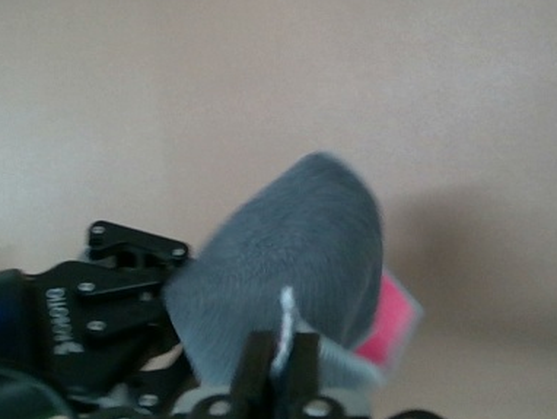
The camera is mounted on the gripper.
Q: How far from the camera would you say the towel located at [289, 247] is, in mm? A rough figure will do.
A: Approximately 229 mm
Q: Any pink tag in view? Answer yes or no.
A: Yes
